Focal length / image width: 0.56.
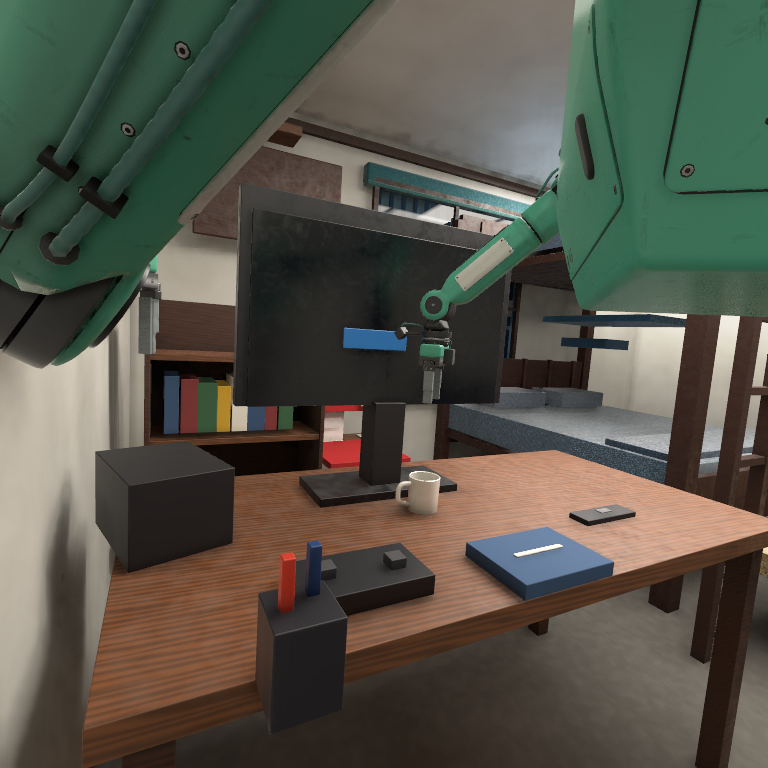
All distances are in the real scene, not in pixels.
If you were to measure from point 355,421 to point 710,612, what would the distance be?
233.7cm

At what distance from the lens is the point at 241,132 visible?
0.153 meters

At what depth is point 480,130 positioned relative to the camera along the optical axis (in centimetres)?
300.6

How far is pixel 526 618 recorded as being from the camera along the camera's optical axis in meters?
0.723

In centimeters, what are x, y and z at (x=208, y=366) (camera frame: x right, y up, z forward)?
(-77.0, 7.7, 192.9)

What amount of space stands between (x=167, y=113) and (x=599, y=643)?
217.1cm

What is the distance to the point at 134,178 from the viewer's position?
0.150 m

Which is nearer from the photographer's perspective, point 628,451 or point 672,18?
point 672,18

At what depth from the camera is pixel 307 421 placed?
203.5 centimetres

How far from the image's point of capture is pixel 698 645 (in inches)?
66.37

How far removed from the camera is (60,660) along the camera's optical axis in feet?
2.655

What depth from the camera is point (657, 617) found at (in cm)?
194.9

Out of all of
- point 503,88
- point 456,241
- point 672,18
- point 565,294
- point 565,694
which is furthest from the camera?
point 565,294

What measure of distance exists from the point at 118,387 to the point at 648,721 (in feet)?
7.633

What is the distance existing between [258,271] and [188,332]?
1056 millimetres

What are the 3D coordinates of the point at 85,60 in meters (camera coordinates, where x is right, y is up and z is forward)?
(-0.083, 0.090, 0.122)

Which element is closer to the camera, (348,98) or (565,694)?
(565,694)

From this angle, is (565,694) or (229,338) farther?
(229,338)

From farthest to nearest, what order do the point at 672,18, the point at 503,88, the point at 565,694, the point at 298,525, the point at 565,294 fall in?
the point at 565,294 → the point at 503,88 → the point at 565,694 → the point at 298,525 → the point at 672,18

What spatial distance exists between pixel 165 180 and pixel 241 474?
204.4 centimetres

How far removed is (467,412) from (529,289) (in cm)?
145.3

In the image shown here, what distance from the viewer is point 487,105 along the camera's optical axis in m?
2.685

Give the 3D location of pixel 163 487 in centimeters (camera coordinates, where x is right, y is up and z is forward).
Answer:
(-37.3, -17.5, 74.5)
